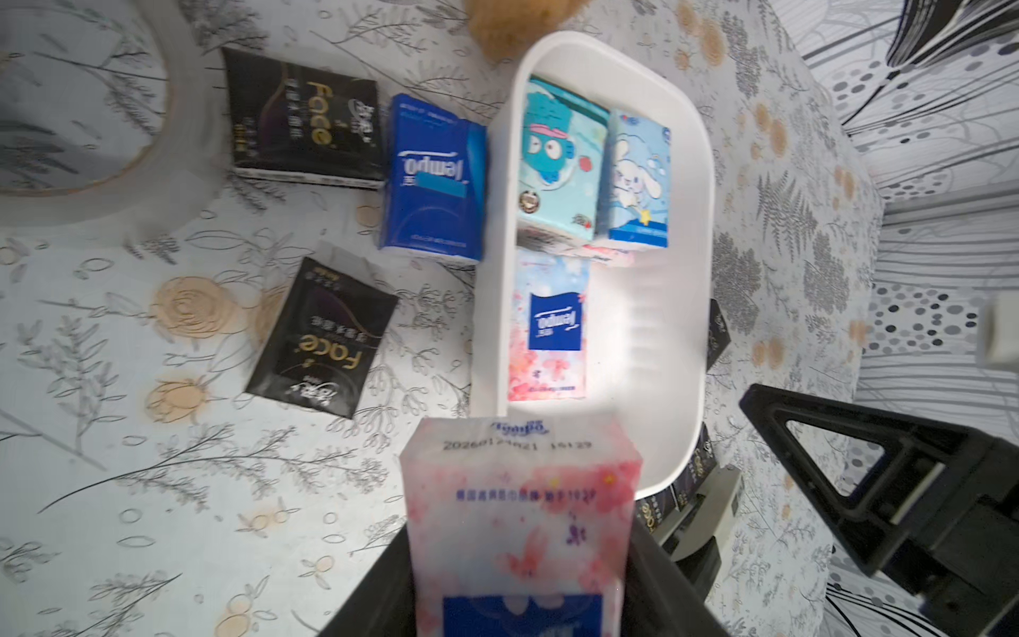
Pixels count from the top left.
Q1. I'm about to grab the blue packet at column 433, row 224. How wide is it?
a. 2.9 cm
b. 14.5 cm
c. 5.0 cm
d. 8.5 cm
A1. c

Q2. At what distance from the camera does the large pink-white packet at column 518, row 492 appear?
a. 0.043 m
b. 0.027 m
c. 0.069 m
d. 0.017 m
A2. c

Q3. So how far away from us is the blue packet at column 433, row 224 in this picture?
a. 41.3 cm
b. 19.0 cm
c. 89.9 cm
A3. b

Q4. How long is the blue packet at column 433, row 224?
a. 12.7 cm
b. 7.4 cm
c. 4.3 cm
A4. b

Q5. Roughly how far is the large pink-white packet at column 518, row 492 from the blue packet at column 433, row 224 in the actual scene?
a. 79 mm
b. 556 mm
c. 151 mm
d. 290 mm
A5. c

